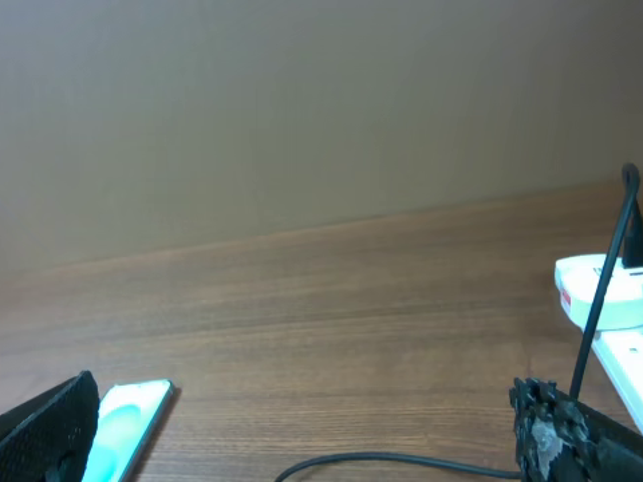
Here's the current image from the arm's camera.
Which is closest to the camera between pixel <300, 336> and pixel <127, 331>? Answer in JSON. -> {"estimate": "pixel <300, 336>"}
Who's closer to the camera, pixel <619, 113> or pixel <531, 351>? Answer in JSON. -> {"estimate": "pixel <531, 351>"}
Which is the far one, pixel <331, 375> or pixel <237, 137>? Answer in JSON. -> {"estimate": "pixel <237, 137>"}
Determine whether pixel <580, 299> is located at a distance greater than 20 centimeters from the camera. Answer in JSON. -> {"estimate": true}
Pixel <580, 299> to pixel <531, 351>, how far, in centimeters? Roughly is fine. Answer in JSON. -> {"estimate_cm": 6}
